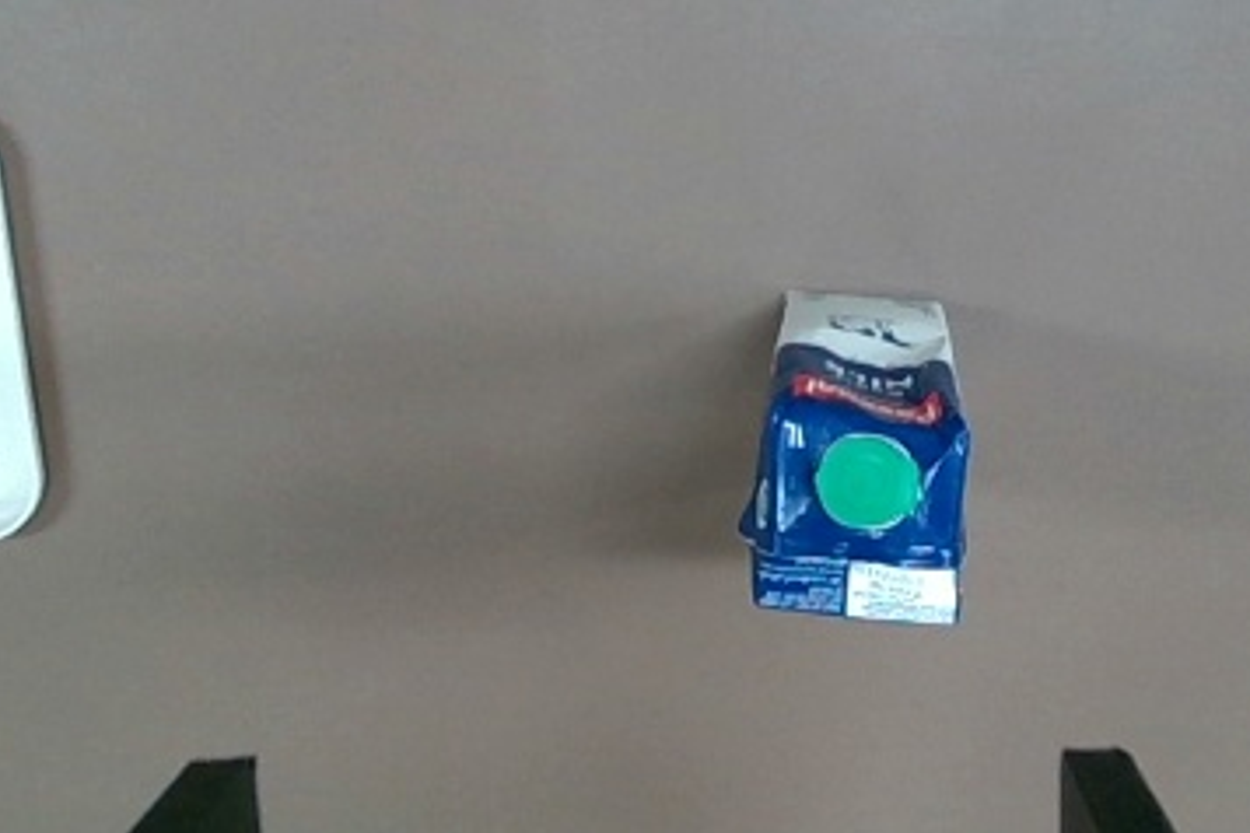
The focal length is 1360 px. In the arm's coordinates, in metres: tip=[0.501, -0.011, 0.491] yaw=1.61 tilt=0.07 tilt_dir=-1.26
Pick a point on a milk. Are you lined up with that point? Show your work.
Milk: at (859, 460)
Going straight down, the gripper lands at: (783, 268)
Gap right in the image ≈ 0.031 m
Gap up in the image ≈ -0.040 m
Image right, in the arm's axes = (cos(yaw), sin(yaw)) = (cos(1.61), sin(1.61)) = (-0.039, 0.999)
Image up, in the arm's axes = (-sin(yaw), cos(yaw)) = (-0.999, -0.039)
Move = gap right × image right + gap up × image up = 0.031 × (-0.039, 0.999) + (-0.040) × (-0.999, -0.039) = (0.039, 0.033) m
Target = tip + move = (0.501, -0.011) + (0.039, 0.033) = (0.540, 0.022) m
Length of the move = √(0.039² + 0.033²) = 0.051 m
Lined up (within 0.02 m)? 0.051 ≥ 0.02, so no
